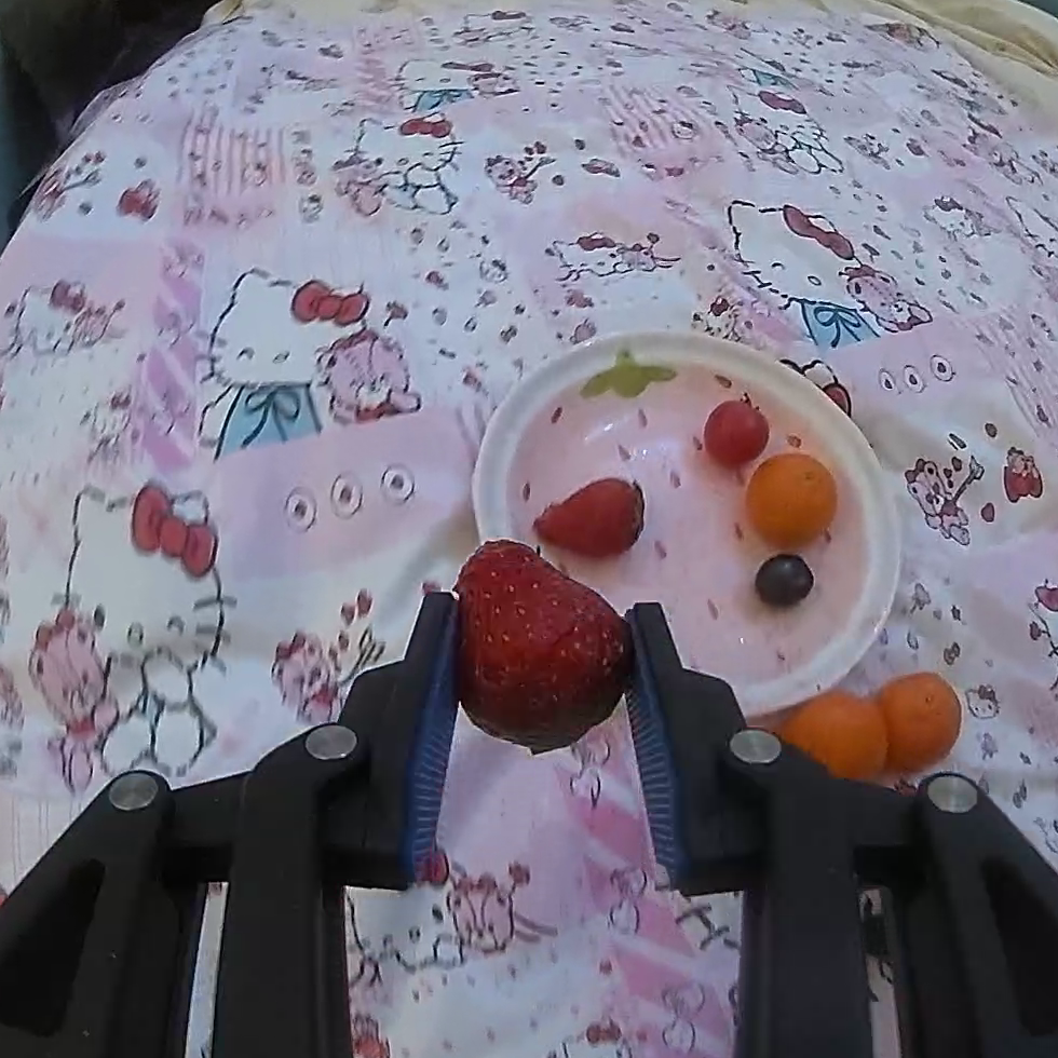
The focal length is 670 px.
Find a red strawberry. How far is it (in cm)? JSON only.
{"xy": [598, 520], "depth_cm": 27.7}
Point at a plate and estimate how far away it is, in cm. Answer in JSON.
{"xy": [622, 404], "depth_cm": 33.8}
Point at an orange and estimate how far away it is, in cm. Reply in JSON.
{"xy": [790, 491], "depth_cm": 28.5}
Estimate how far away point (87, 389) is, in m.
0.277
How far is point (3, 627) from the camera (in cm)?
21.5
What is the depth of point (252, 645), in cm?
25.1
